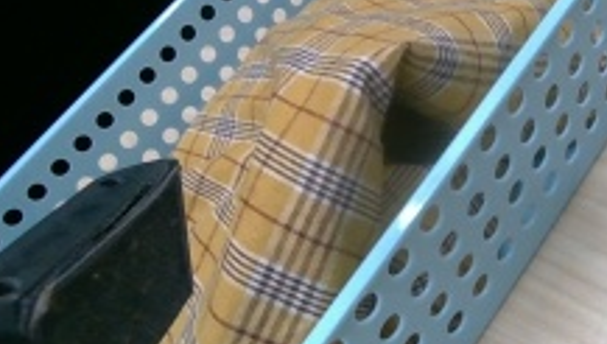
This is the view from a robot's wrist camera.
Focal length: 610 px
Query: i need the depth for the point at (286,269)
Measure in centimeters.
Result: Approx. 17.0 centimeters.
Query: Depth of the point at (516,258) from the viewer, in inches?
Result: Approx. 8.2 inches.
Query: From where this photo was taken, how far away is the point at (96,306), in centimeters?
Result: Approx. 7.5 centimeters.
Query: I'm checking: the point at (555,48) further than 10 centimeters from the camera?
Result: Yes.
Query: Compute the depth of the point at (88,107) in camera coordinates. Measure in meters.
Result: Approx. 0.310 meters.
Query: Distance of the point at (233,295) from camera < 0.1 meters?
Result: No.
